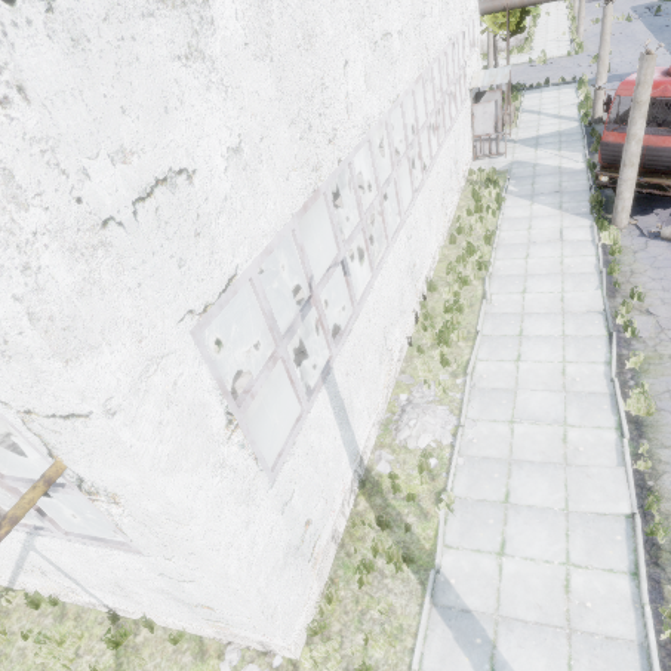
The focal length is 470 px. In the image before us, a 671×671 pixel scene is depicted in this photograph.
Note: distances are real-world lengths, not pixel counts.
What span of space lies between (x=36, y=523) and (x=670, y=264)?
15201mm

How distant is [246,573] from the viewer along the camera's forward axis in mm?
5529

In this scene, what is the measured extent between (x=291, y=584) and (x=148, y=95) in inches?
237

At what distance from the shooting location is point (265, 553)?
593 centimetres

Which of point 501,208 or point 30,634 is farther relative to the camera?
point 501,208

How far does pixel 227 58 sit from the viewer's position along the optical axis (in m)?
5.44

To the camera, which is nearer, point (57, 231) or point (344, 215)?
point (57, 231)

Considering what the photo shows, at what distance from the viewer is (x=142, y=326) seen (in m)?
4.24

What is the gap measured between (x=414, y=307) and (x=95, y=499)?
9.50 metres

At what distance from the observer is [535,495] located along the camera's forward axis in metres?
7.92

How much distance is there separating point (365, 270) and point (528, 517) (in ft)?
20.0

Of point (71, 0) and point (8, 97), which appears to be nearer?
point (8, 97)

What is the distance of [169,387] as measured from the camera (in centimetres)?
449

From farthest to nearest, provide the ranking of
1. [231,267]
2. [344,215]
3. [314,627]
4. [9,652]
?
[344,215]
[9,652]
[314,627]
[231,267]

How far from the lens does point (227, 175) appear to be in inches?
212

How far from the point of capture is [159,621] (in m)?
7.57

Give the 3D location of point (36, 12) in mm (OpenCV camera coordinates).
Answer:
(-1925, -2070, 3545)

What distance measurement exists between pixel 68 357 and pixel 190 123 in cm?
256

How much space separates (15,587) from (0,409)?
699 cm

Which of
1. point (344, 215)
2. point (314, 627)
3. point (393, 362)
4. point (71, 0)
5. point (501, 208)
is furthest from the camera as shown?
point (344, 215)

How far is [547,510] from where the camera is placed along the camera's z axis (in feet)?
25.0

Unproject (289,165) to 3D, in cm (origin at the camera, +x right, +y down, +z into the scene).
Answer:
(-57, -220, 664)

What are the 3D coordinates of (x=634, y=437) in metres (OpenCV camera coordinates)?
(5.69, 1.94, 8.37)
